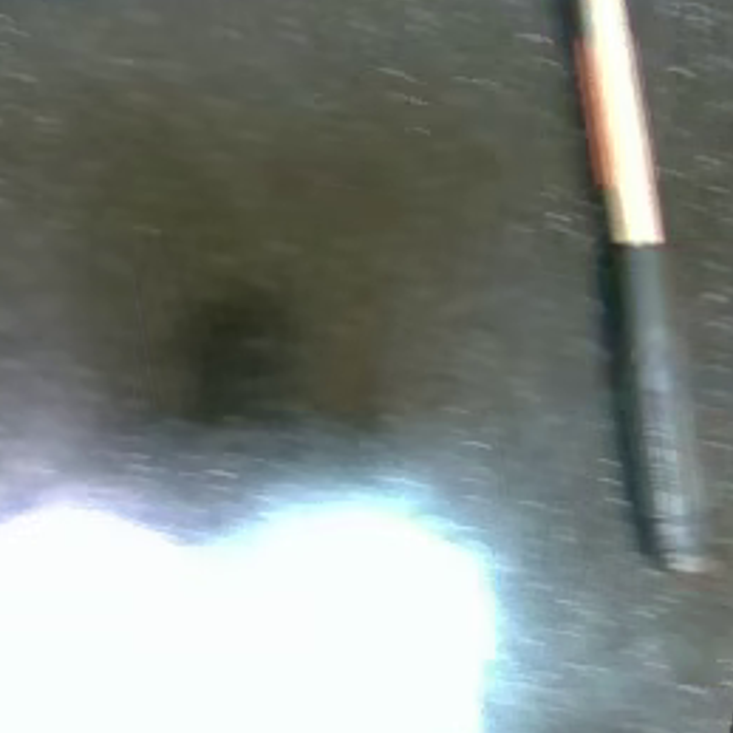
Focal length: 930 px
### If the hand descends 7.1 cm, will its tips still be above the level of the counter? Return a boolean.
True.

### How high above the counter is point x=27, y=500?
Its height is 0.0 cm.

